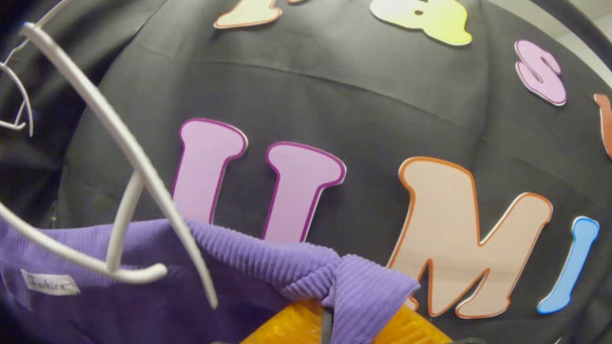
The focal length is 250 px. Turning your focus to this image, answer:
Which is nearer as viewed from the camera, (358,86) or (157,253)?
(157,253)

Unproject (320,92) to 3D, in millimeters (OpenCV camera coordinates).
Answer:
(21, -151, 396)

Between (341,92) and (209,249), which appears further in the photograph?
(341,92)

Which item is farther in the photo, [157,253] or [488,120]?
[488,120]

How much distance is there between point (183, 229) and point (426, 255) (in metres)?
0.339

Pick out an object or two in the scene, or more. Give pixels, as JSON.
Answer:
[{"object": "hanger", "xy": [126, 142]}]

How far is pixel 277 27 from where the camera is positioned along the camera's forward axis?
1.442 ft

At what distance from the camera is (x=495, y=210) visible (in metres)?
0.319

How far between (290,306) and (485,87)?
515 millimetres

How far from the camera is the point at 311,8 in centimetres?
44.1

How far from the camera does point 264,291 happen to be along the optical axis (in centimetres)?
11.7

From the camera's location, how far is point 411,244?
324 millimetres

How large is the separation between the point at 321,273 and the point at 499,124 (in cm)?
45.9

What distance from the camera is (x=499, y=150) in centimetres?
33.9

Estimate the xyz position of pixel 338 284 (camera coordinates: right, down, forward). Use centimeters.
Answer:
(1.3, 5.7, 9.9)

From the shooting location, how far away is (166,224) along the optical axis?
12.0cm

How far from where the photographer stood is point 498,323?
0.289 metres

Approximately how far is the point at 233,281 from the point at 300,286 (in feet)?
0.150
